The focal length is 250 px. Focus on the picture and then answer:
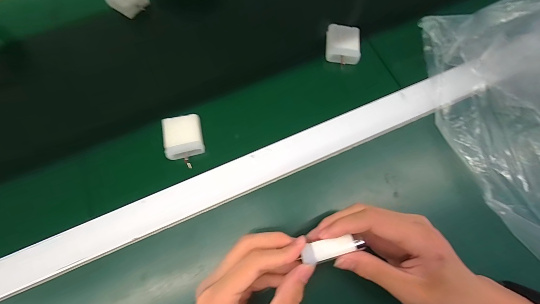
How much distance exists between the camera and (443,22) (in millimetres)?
295

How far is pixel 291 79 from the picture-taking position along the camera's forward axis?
0.603 metres

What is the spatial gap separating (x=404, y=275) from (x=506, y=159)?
0.673 feet

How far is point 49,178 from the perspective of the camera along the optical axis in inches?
40.86

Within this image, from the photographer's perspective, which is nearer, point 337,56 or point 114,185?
point 337,56

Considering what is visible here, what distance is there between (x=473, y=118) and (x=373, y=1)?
24.99 inches

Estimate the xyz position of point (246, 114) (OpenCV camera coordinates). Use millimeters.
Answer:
(-65, -101, 667)

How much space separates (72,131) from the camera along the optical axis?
1109 millimetres

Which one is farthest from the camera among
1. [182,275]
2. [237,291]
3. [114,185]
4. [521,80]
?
[114,185]

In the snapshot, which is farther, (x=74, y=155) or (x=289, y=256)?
(x=74, y=155)

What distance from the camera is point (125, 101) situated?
125.0cm

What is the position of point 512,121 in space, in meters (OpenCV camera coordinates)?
(0.292, -0.037, 0.296)

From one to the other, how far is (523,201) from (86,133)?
1456mm

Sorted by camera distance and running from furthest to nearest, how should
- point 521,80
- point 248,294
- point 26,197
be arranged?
point 26,197
point 521,80
point 248,294

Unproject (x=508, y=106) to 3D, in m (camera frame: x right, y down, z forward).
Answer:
(0.287, -0.055, 0.295)

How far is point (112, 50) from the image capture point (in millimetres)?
1077

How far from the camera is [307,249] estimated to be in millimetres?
208

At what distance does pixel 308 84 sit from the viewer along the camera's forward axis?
0.580m

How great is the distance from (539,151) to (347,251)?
275mm

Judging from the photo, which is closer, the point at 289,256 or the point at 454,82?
the point at 289,256

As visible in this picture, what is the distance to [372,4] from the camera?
76.4cm

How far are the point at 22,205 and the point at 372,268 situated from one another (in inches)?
51.59

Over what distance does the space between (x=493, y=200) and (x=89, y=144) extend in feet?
4.672
